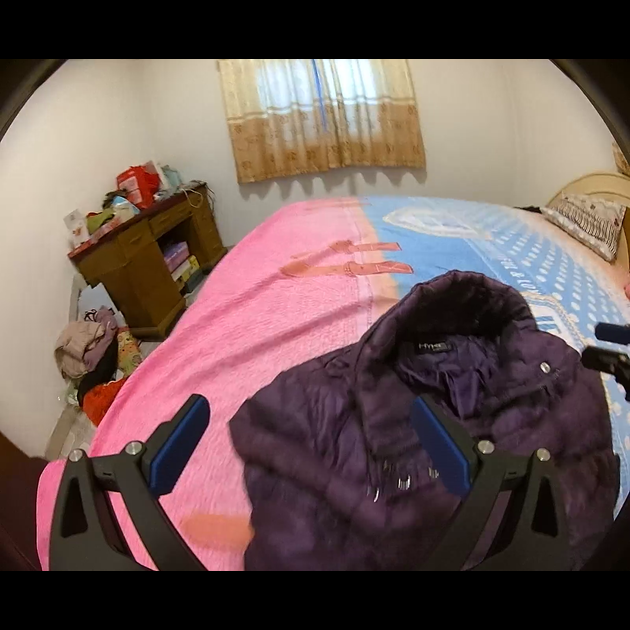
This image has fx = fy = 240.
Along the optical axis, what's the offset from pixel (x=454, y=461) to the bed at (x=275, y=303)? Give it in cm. 32.7
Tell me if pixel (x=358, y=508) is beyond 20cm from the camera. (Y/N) N.
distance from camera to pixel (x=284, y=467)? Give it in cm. 16.7
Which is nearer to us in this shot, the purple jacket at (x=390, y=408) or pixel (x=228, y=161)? purple jacket at (x=390, y=408)
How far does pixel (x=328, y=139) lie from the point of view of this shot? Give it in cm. 133.5
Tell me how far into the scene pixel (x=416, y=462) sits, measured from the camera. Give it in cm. 16.1
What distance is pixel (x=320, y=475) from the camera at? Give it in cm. 16.2
